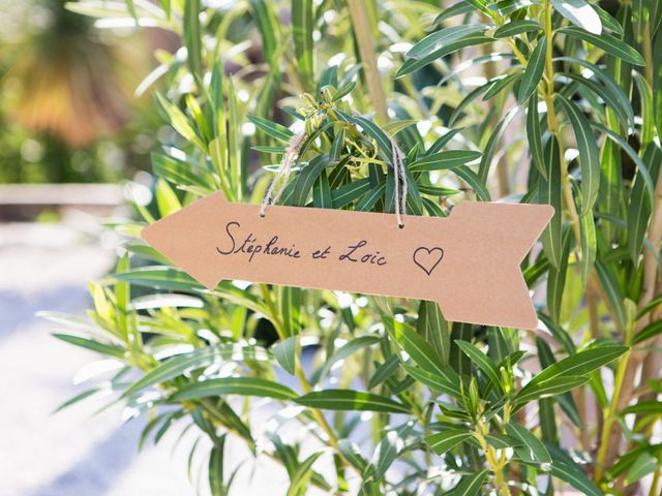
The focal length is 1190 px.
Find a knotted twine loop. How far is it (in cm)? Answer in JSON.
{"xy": [397, 183], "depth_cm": 69.5}
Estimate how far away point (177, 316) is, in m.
1.073
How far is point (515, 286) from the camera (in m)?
0.691
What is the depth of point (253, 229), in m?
0.740
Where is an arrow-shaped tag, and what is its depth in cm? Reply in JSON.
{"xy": [365, 251], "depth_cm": 71.1}
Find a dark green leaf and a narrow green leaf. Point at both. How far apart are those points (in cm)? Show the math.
Dark green leaf: at (234, 389), depth ~ 92.5 cm
Narrow green leaf: at (197, 363), depth ~ 93.0 cm
Gap in the image plane ~ 3.5 cm
Depth gap = 93.0 - 92.5 = 0.5 cm
Straight-line distance = sqrt(gap in the image plane**2 + depth gap**2) = sqrt(3.5**2 + 0.5**2) = 3.5 cm
